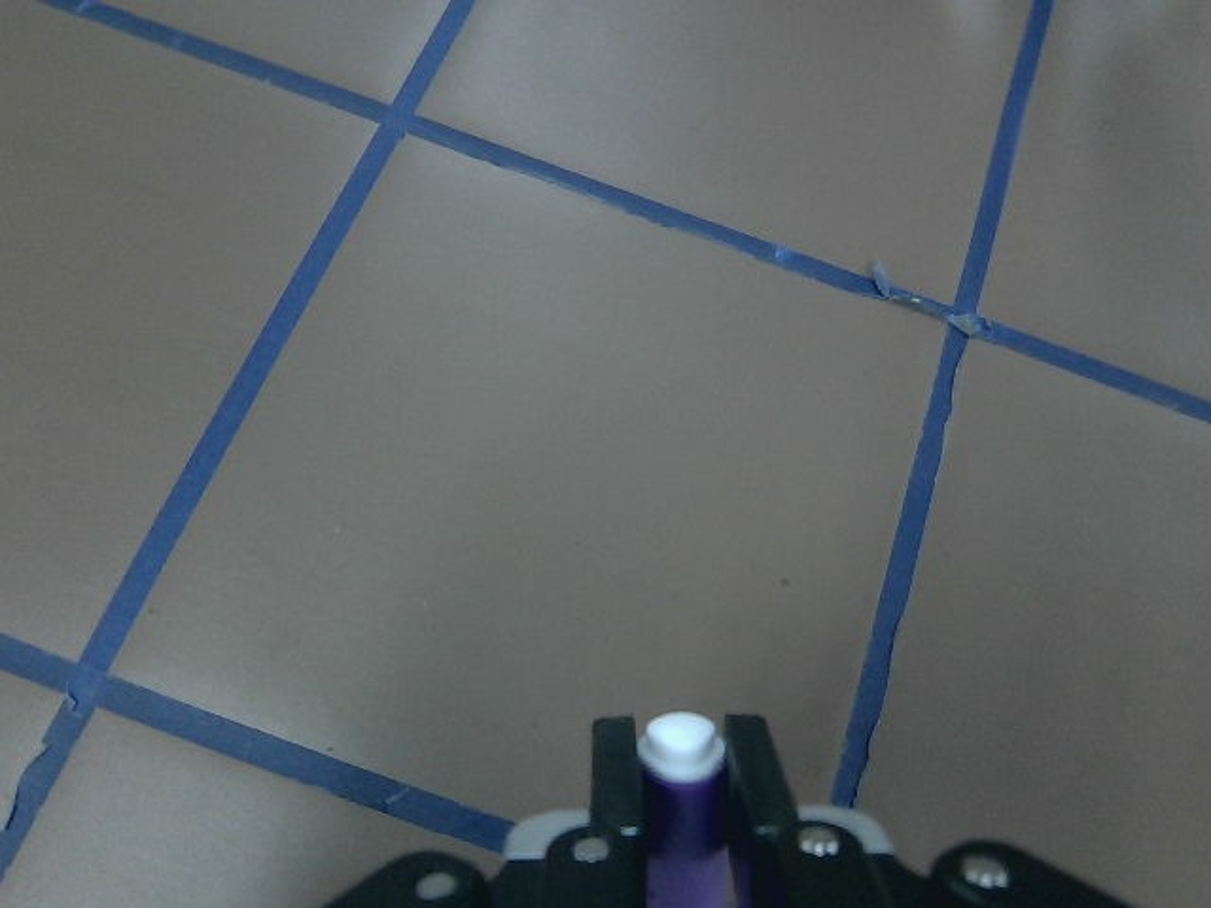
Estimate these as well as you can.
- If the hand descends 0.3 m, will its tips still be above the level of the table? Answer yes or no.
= no
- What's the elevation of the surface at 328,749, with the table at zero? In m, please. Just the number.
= 0.000
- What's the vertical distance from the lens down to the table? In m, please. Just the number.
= 0.303
